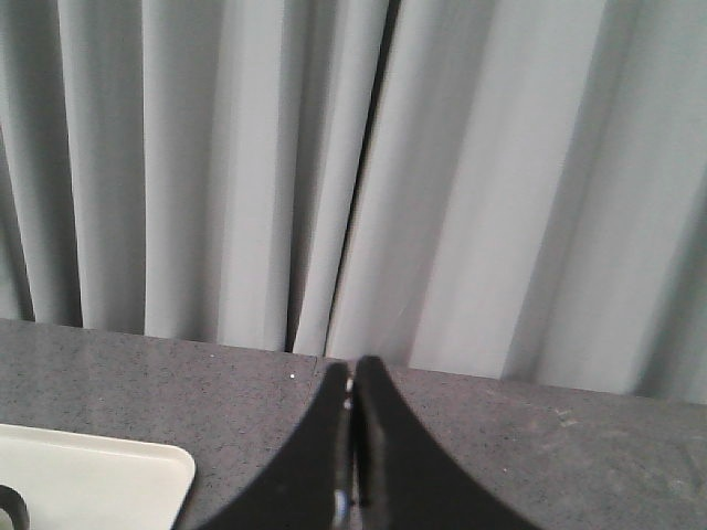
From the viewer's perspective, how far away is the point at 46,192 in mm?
679

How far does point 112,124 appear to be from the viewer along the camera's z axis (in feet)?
2.137

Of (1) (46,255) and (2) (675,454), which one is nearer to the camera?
(2) (675,454)

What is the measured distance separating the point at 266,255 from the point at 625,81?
17.92 inches

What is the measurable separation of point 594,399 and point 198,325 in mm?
531

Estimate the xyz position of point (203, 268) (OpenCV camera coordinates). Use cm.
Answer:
(-19.3, 2.2, 71.8)

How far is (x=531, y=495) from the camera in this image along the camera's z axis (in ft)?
1.766

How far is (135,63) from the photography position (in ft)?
2.049

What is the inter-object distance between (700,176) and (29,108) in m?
0.770

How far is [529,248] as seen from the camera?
651mm

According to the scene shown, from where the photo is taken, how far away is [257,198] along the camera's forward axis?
642 millimetres

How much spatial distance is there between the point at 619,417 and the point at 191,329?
1.830 feet

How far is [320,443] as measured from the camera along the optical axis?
0.080 meters

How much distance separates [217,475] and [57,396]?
0.211m

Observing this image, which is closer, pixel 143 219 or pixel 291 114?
pixel 291 114

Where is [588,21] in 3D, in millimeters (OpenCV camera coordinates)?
(240, -233, 554)

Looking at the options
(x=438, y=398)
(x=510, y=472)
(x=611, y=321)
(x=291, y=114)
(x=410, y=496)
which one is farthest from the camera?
(x=611, y=321)

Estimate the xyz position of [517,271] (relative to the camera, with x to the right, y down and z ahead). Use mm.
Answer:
(204, 23, 665)

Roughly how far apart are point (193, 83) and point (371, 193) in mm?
237

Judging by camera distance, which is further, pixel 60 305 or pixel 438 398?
pixel 60 305

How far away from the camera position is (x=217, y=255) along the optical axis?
70.5cm

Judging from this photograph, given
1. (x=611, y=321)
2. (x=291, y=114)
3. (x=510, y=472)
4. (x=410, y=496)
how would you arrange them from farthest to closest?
(x=611, y=321)
(x=291, y=114)
(x=510, y=472)
(x=410, y=496)

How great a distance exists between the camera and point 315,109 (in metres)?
0.633
